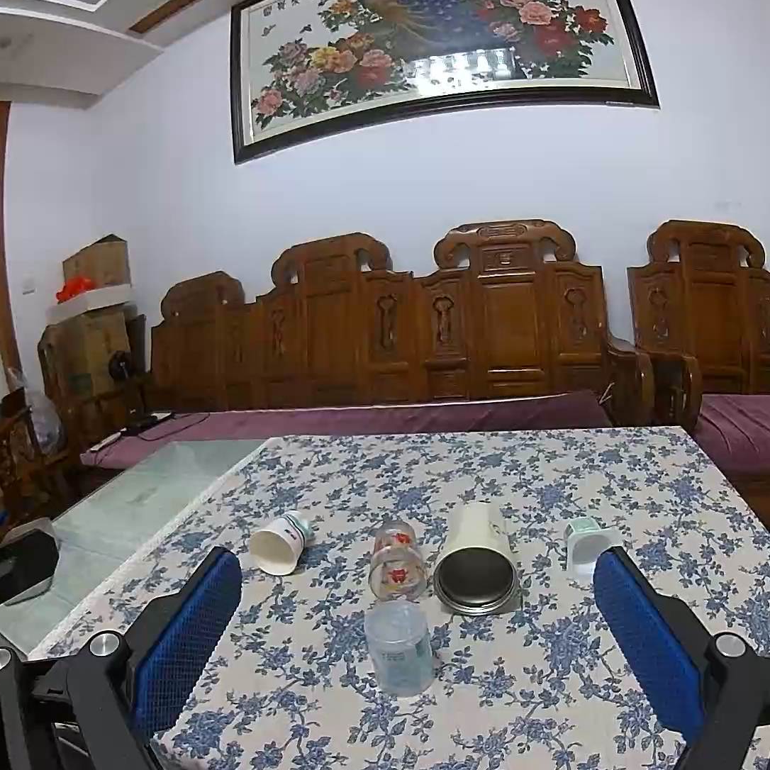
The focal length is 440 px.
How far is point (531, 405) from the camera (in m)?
1.422
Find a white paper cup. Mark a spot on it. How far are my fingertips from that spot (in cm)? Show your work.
Where the fingertips would meet: at (421, 551), depth ≈ 12.9 cm
White paper cup: at (276, 547), depth ≈ 54.3 cm
Forward = object depth − fingertip depth = 54.3 − 12.9 = 41.4 cm
Right of the fingertips ≈ -18.8 cm
Down from the fingertips ≈ 11.6 cm
Straight-line distance = √(forward² + right² + down²) = √(41.4² + (-18.8)² + 11.6²) = 46.9 cm
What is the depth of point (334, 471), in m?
0.856
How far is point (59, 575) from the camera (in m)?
0.545
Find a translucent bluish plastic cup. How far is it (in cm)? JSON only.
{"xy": [398, 636], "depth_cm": 33.5}
